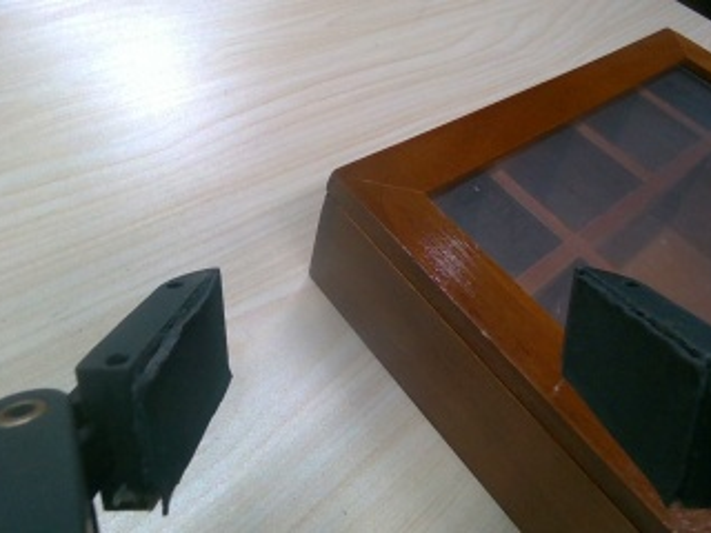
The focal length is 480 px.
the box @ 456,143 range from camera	7 inches
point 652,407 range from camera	3 inches
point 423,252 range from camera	6 inches
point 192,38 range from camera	11 inches
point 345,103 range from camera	11 inches
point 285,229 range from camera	9 inches
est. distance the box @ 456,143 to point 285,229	3 inches
